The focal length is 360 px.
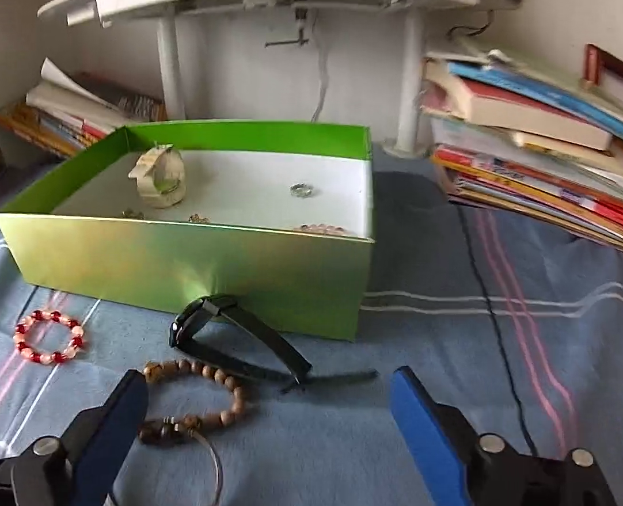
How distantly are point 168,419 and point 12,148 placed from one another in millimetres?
580

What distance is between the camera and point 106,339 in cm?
19.9

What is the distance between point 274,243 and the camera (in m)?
0.174

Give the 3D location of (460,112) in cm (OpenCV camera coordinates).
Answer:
(14.7, -13.7, 30.5)

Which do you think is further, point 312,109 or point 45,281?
point 312,109

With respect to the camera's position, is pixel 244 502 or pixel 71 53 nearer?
pixel 244 502

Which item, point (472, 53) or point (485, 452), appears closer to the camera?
point (485, 452)

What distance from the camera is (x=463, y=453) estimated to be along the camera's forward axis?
0.065m

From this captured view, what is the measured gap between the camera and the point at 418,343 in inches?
8.33

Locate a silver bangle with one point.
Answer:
(171, 484)

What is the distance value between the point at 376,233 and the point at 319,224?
50 millimetres

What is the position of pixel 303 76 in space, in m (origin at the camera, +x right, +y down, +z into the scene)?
(-0.007, -0.276, 0.508)

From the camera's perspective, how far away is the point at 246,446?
153 millimetres

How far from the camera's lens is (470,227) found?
316mm

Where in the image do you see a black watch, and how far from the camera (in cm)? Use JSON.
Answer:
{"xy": [240, 341], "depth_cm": 20.7}

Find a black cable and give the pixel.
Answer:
(500, 341)

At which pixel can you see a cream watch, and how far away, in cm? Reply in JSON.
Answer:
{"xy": [158, 180], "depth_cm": 31.1}

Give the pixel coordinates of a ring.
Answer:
(302, 190)

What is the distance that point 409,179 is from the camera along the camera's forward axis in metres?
0.386

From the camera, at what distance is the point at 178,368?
0.602ft

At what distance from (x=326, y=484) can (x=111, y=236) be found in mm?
180

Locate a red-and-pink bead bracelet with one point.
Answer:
(49, 336)

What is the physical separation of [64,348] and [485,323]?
0.956 ft
